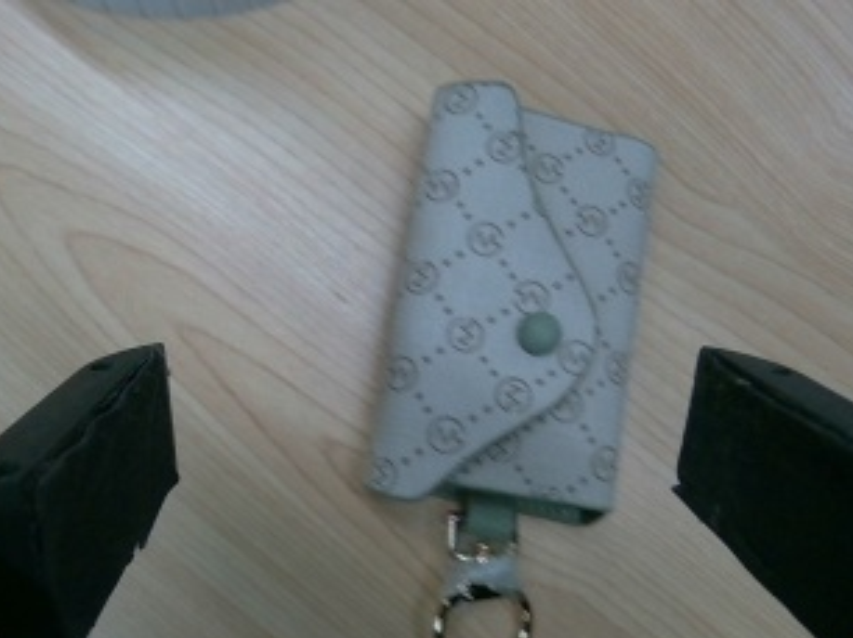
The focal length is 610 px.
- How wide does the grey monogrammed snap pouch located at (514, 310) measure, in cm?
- A gripper closing on the grey monogrammed snap pouch located at (514, 310) needs an opening of about 6.2 centimeters.
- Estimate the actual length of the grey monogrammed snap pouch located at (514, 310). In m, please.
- At its longest, the grey monogrammed snap pouch located at (514, 310) measures roughly 0.098 meters.
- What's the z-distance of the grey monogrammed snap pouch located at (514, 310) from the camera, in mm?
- The grey monogrammed snap pouch located at (514, 310) sits 146 millimeters from the camera.
